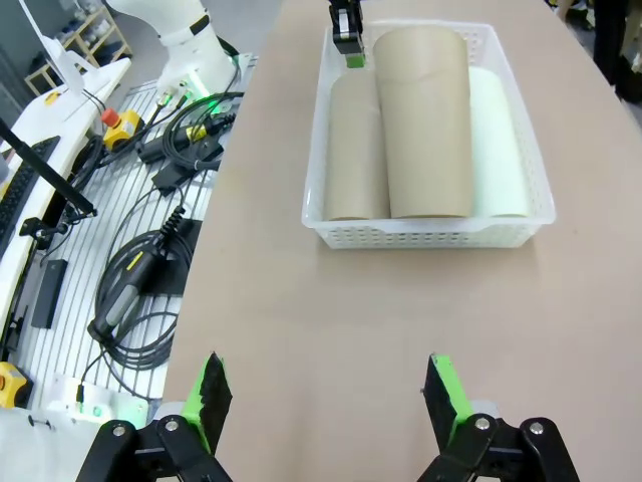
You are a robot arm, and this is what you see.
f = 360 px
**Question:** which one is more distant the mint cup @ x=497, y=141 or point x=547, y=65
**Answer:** point x=547, y=65

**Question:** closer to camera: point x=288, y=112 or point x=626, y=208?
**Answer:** point x=626, y=208

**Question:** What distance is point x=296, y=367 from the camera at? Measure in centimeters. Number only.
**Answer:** 31.6

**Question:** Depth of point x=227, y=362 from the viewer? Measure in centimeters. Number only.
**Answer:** 32.9

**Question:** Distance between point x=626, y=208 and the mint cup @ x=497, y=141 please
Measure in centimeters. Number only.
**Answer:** 20.6

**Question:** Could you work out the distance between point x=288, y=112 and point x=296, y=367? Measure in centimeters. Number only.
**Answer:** 33.4

